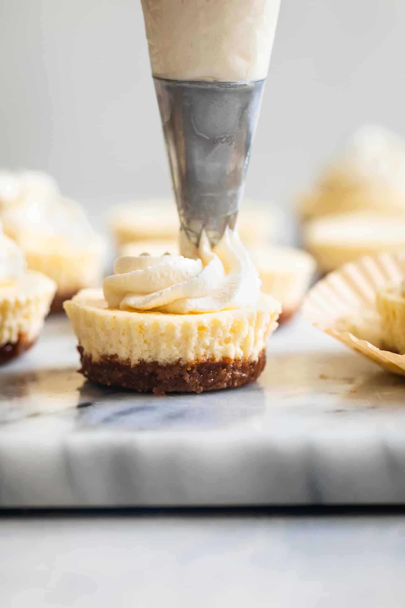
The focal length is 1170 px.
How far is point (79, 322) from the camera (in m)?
0.363
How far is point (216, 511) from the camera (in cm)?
32.2
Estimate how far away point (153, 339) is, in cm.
34.9
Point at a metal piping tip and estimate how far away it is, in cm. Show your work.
Location: (208, 149)
Endpoints: (209, 83), (212, 245)
Size in pixels = sqrt((212 - 209)**2 + (245 - 83)**2) = 162 px
Physical size ~ 5.0 cm
Distance from the camera = focal length * physical size / size in pixels = 1170 * 5.0 / 162 = 36.1 cm
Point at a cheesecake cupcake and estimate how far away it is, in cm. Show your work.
Location: (175, 321)
Endpoints: (77, 336), (279, 305)
Size in pixels = sqrt((279 - 77)**2 + (336 - 305)**2) = 204 px
Physical size ~ 6.2 cm
Distance from the camera = focal length * physical size / size in pixels = 1170 * 6.2 / 204 = 35.6 cm
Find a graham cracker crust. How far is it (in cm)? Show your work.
Location: (170, 373)
Endpoints: (81, 371), (258, 375)
Size in pixels = sqrt((258 - 81)**2 + (375 - 371)**2) = 177 px
Physical size ~ 5.4 cm
Distance from the camera = focal length * physical size / size in pixels = 1170 * 5.4 / 177 = 35.7 cm
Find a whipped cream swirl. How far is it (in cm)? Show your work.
Location: (186, 280)
Endpoints: (104, 289), (257, 273)
Size in pixels = sqrt((257 - 104)**2 + (289 - 273)**2) = 154 px
Physical size ~ 4.7 cm
Distance from the camera = focal length * physical size / size in pixels = 1170 * 4.7 / 154 = 35.7 cm
